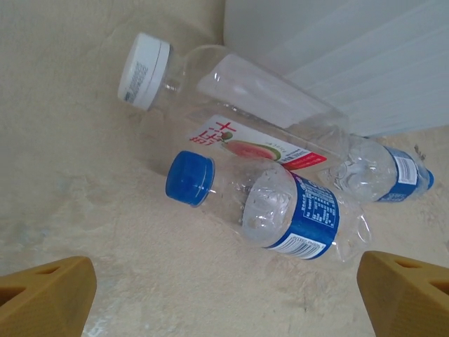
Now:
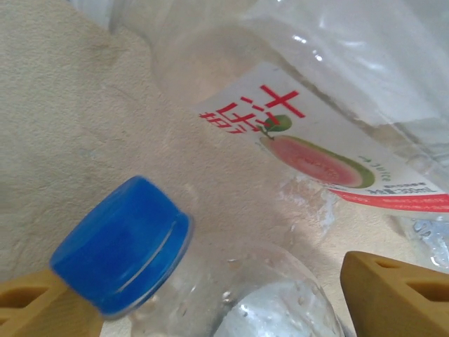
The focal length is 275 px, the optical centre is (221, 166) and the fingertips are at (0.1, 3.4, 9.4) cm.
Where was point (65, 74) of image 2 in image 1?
[119, 132]
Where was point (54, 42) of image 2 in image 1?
[111, 118]
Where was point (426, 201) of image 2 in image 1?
[308, 158]
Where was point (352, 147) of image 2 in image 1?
[260, 139]
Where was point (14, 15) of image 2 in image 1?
[93, 109]
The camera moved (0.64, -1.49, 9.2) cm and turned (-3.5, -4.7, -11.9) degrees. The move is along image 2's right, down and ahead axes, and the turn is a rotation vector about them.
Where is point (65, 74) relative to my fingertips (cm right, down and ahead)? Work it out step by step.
Match in image 1: (119, 132)
Lens distortion: small
With the camera's turn undone = (119, 132) rotated by (3.5, 4.7, 11.9) degrees = (153, 98)
Shift in x = 153 − 65 = 88 px
Pixels from centre = 153 − 221 = -68 px
Depth = (focal length × move right − pixels from centre × move ahead) / shift = (275 × 0.64 − (-68) × 9.2) / 88 = (176 − (-625.6)) / 88 = 801.6 / 88 = 9.1 cm
Right of the camera = (x − centre x) × depth / focal length = (65 − 221) × 9.1 / 275 = -5.2 cm
Down from the camera = (y − centre y) × depth / focal length = (74 − 166) × 9.1 / 275 = -3.0 cm
Offset = (right, down, depth) − fingertips = (-5.2, -3.0, 9.1) − (0.1, 3.4, 9.4) = (-5.3, -6.4, -0.3) cm
Would closing now pinch that exact spot? no
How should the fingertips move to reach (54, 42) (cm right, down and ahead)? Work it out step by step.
Match in image 1: (111, 118)
Lens distortion: small
With the camera's turn undone = (111, 118) rotated by (3.5, 4.7, 11.9) degrees = (149, 83)
Shift in x = 149 − 54 = 95 px
Pixels from centre = 149 − 221 = -72 px
Depth = (focal length × move right − pixels from centre × move ahead) / shift = (275 × 0.64 − (-72) × 9.2) / 95 = (176 − (-662.4)) / 95 = 838.4 / 95 = 8.8 cm
Right of the camera = (x − centre x) × depth / focal length = (54 − 221) × 8.8 / 275 = -5.3 cm
Down from the camera = (y − centre y) × depth / focal length = (42 − 166) × 8.8 / 275 = -4.0 cm
Offset = (right, down, depth) − fingertips = (-5.3, -4.0, 8.8) − (0.1, 3.4, 9.4) = (-5.4, -7.4, -0.6) cm
Would closing now pinch that exact spot? no
